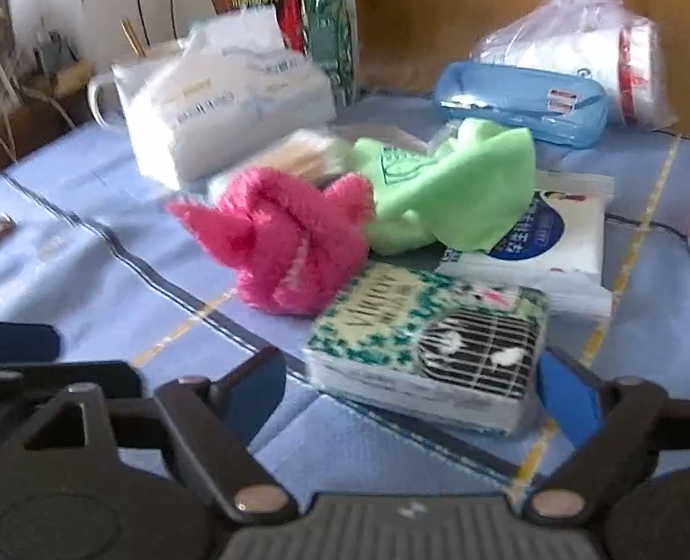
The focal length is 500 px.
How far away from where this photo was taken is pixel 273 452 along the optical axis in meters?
0.163

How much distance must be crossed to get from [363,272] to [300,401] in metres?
0.056

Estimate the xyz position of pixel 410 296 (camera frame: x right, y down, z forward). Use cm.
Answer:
(2.3, 0.6, 17.8)

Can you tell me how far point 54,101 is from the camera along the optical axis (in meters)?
0.662

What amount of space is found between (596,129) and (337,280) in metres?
0.233

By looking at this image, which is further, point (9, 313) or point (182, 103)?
point (182, 103)

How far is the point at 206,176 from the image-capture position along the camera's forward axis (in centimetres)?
34.9

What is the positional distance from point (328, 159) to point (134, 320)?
13.1 centimetres

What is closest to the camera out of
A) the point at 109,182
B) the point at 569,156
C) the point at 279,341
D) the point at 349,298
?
the point at 349,298

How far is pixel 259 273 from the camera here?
7.51 inches

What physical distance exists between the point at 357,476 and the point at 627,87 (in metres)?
0.327

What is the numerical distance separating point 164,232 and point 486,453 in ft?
0.748

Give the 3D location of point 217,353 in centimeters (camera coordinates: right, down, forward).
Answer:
(-5.4, 3.1, 20.7)

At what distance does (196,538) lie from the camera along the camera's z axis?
52 mm

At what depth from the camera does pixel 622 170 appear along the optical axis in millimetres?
283

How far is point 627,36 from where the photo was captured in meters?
0.301

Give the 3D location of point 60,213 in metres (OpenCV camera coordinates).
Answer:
(-0.228, -0.047, 0.352)

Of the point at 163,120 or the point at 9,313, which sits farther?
the point at 163,120

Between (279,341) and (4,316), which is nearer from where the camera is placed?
(279,341)

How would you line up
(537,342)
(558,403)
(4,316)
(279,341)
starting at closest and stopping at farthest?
1. (558,403)
2. (537,342)
3. (279,341)
4. (4,316)

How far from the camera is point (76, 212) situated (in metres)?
0.343

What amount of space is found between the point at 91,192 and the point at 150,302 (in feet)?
0.644

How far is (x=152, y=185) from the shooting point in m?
0.361
